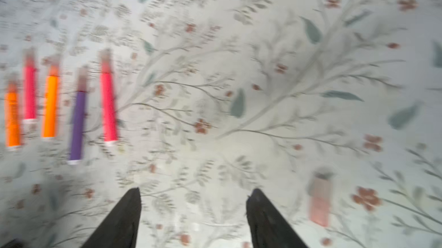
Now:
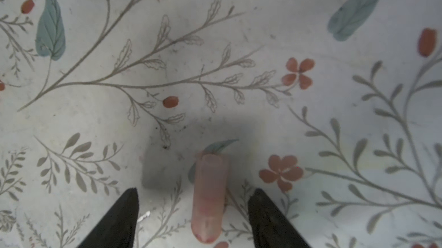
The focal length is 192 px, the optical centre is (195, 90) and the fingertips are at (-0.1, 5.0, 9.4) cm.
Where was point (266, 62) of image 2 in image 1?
[352, 134]
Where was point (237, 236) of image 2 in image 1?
[337, 236]
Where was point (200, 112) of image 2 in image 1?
[314, 155]
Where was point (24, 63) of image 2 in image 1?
[222, 117]
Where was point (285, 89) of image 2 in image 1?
[365, 150]
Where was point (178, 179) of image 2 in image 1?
[298, 191]
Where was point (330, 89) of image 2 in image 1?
[393, 154]
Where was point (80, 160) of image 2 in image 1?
[243, 170]
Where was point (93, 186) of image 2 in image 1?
[248, 186]
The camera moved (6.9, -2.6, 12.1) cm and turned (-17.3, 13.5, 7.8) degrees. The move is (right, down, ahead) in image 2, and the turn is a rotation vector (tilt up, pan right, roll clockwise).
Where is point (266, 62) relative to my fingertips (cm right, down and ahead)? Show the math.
Same point in image 1: (352, 134)
Lens distortion: small, but non-square pixels can throw off triangulation
Depth ≈ 9.0 cm
Right of the camera = (x − centre x) × depth ÷ focal length = (266 − 195) × 9.0 ÷ 192 = 3.3 cm
Down from the camera = (y − centre y) × depth ÷ focal length = (62 − 90) × 9.0 ÷ 192 = -1.3 cm
From the fingertips = (right, down, depth) − fingertips = (3.3, -1.3, 9.0) − (-0.1, 5.0, 9.4) = (3.4, -6.3, -0.4) cm
Would the fingertips close on that exact spot? no
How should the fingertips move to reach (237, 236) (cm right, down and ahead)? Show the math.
Same point in image 1: (337, 236)
Lens distortion: small
Corrected for the turn = (337, 236) rotated by (17.3, -13.5, -7.8) degrees = (273, 136)
Disparity in y = 136 − 236 = -100 px
Pixels from centre = 136 − 90 = 46 px
Depth = (focal length × move down − pixels from centre × move ahead) ÷ disparity = (192 × (-2.6) − 46 × 12.1) ÷ (-100) = (-499.2 − 556.6) ÷ (-100) = -1055.8 ÷ (-100) = 10.6 cm
Right of the camera ≈ 2.3 cm
Down from the camera ≈ 7.6 cm
From the fingertips = (right, down, depth) − fingertips = (2.3, 7.6, 10.6) − (-0.1, 5.0, 9.4) = (2.4, 2.6, 1.2) cm
Would the fingertips close on that exact spot? no
